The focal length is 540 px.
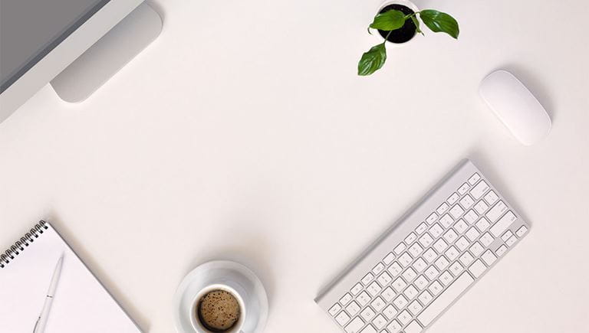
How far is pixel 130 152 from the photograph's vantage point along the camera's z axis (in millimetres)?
812

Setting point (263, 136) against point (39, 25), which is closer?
point (39, 25)

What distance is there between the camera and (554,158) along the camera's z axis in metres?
0.84

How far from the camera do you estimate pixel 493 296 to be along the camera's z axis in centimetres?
84

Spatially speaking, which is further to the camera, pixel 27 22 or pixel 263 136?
pixel 263 136

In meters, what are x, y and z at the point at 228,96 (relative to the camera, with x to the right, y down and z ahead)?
(-0.10, -0.11, 0.82)

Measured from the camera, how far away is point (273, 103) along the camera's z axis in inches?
32.4

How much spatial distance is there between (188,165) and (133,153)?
0.08 metres

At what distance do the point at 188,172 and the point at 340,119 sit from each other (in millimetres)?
245

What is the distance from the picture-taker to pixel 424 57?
2.73 feet

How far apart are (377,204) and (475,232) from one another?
155mm

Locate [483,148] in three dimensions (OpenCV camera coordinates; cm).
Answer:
(29, -3, 84)

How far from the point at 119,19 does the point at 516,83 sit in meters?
0.58

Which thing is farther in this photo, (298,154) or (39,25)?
(298,154)

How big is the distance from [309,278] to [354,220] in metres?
0.11

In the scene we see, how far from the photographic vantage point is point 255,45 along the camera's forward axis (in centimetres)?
82

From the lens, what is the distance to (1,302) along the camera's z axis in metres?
0.79

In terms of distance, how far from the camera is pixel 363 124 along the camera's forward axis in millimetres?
827

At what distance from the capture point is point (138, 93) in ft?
2.68

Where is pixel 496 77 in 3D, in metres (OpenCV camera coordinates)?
(0.31, -0.14, 0.82)

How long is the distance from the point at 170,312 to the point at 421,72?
0.53m
